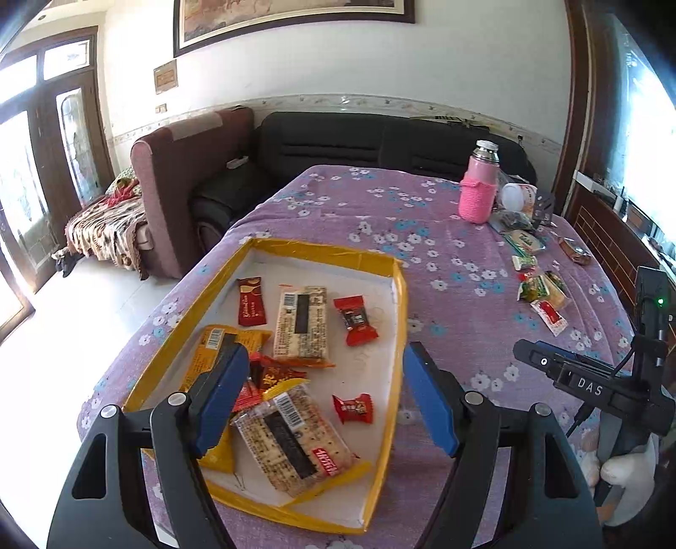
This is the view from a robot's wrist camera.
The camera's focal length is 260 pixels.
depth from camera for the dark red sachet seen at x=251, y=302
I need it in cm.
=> Around 31.6 centimetres.
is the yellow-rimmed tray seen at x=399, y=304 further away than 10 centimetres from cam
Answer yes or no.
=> Yes.
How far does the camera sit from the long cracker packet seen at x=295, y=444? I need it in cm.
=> Around 16.6 centimetres.
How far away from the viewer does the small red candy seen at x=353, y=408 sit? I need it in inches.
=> Around 8.2 inches.
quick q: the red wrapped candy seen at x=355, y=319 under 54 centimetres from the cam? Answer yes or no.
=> Yes.
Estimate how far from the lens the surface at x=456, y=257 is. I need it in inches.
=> Around 16.0 inches.
